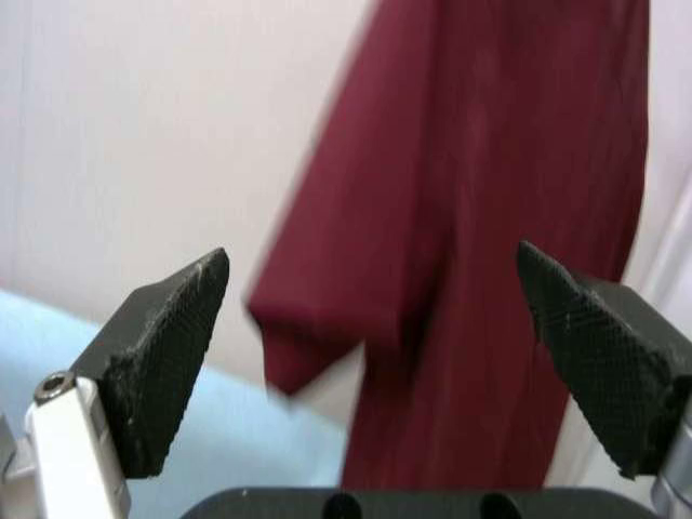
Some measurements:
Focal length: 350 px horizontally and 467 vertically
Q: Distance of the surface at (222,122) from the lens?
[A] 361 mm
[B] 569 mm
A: [B] 569 mm
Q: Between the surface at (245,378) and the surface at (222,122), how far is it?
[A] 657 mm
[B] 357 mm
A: [B] 357 mm
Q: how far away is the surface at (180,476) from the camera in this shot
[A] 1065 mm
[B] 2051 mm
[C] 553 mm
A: [C] 553 mm
